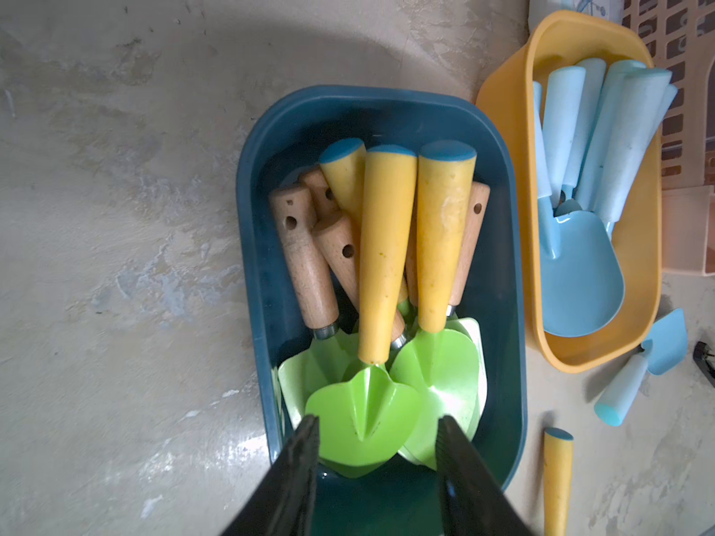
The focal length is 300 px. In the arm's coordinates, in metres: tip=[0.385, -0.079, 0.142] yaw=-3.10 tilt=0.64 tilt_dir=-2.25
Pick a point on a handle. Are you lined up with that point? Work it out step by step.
Handle: at (292, 209)
Where the gripper would land if lowered straight down: (307, 342)
Gap right in the image ≈ -0.014 m
Gap up in the image ≈ 0.078 m
Image right, in the arm's axes = (cos(yaw), sin(yaw)) = (cos(-3.10), sin(-3.10)) = (-0.999, -0.042)
Image up, in the arm's axes = (-sin(yaw), cos(yaw)) = (0.042, -0.999)
Move = gap right · image right + gap up · image up = -0.014 · (-0.999, -0.042) + 0.078 · (0.042, -0.999) = (0.017, -0.077) m
New position = tip + move = (0.385, -0.079) + (0.017, -0.077) = (0.402, -0.156) m
Length of the move = √(0.017² + (-0.077)²) = 0.079 m
Lined up (within 0.02 m)? 0.079 ≥ 0.02, so no
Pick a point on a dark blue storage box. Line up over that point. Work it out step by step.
Dark blue storage box: at (384, 503)
Where the gripper would land if lowered straight down: (307, 342)
Gap right in the image ≈ 0.047 m
Gap up in the image ≈ -0.103 m
Image right, in the arm's axes = (cos(yaw), sin(yaw)) = (cos(-3.10), sin(-3.10)) = (-0.999, -0.042)
Image up, in the arm's axes = (-sin(yaw), cos(yaw)) = (0.042, -0.999)
Move = gap right · image right + gap up · image up = 0.047 · (-0.999, -0.042) + (-0.103) · (0.042, -0.999) = (-0.051, 0.101) m
New position = tip + move = (0.385, -0.079) + (-0.051, 0.101) = (0.334, 0.022) m
Length of the move = √((-0.051)² + 0.101²) = 0.113 m
Already lined up (within 0.02 m)? 0.113 ≥ 0.02, so no
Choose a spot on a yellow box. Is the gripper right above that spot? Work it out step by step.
Yellow box: at (569, 38)
Where the gripper would land if lowered straight down: (307, 342)
Gap right in the image ≈ 0.177 m
Gap up in the image ≈ 0.201 m
Image right, in the arm's axes = (cos(yaw), sin(yaw)) = (cos(-3.10), sin(-3.10)) = (-0.999, -0.042)
Image up, in the arm's axes = (-sin(yaw), cos(yaw)) = (0.042, -0.999)
Move = gap right · image right + gap up · image up = 0.177 · (-0.999, -0.042) + 0.201 · (0.042, -0.999) = (-0.168, -0.208) m
New position = tip + move = (0.385, -0.079) + (-0.168, -0.208) = (0.217, -0.287) m
Length of the move = √((-0.168)² + (-0.208)²) = 0.267 m
Lined up (within 0.02 m)? 0.267 ≥ 0.02, so no
